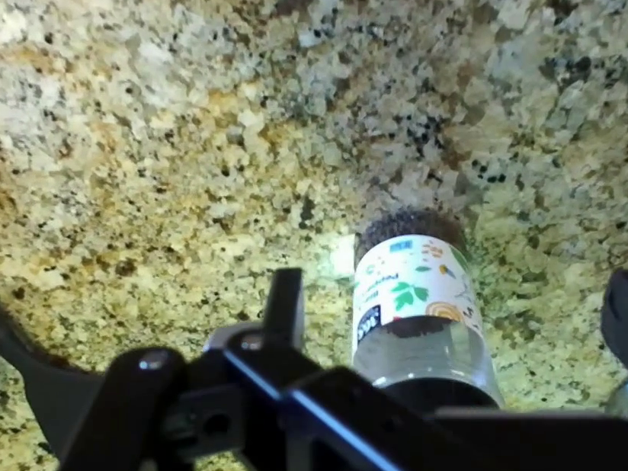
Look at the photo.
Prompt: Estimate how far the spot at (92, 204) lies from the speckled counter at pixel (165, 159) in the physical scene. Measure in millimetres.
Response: 58 millimetres

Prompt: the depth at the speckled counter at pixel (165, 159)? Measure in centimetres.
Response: 32.2 centimetres

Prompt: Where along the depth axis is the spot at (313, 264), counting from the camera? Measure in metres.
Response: 0.355 metres

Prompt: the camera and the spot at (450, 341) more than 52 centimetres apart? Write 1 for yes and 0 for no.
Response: 0

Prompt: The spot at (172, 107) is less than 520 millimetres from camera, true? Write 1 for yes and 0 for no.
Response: 1

